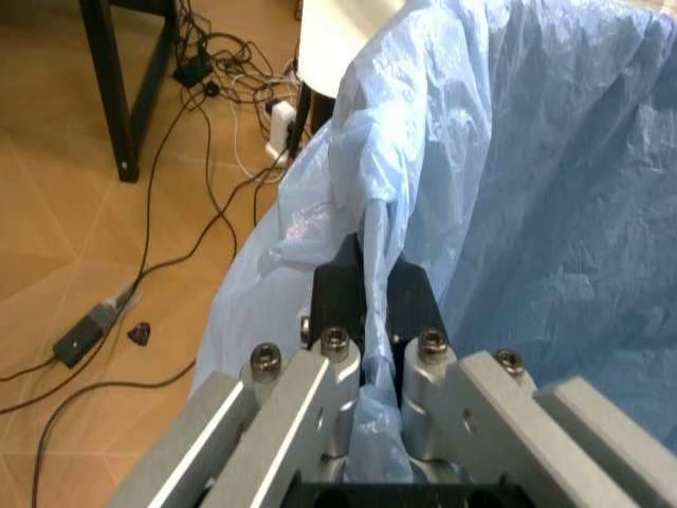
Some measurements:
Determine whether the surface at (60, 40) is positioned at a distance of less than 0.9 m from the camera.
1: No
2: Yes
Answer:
1
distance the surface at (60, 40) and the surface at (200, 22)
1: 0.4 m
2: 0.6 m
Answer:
2
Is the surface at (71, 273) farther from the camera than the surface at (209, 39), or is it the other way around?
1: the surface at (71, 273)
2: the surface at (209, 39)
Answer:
2
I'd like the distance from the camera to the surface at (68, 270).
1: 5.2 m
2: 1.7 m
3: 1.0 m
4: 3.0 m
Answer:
3
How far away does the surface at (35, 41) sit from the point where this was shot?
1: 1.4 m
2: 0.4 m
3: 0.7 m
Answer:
1
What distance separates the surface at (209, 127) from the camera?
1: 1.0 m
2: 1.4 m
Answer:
2
